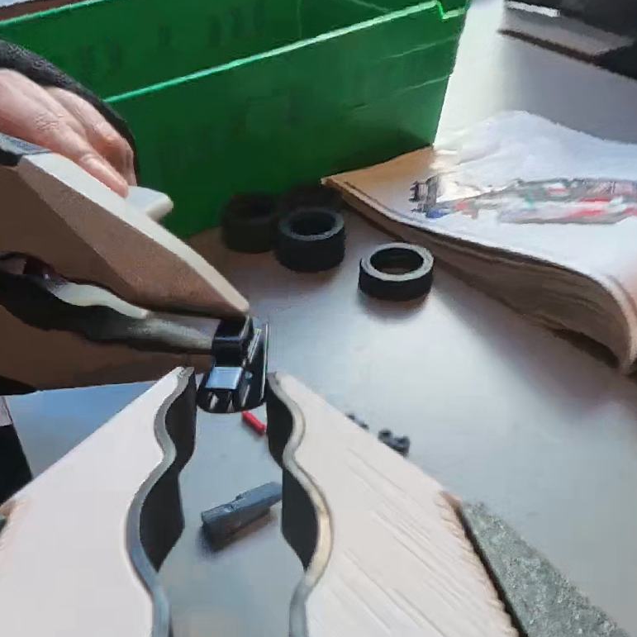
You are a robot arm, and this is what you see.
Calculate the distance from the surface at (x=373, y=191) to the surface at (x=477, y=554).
0.418 metres
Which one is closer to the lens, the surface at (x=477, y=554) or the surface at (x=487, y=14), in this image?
the surface at (x=477, y=554)
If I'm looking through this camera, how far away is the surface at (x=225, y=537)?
0.267 metres
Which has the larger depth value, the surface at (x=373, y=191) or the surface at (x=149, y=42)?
the surface at (x=149, y=42)
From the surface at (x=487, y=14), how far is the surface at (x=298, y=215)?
0.502 metres
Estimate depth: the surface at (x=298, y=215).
0.448 metres
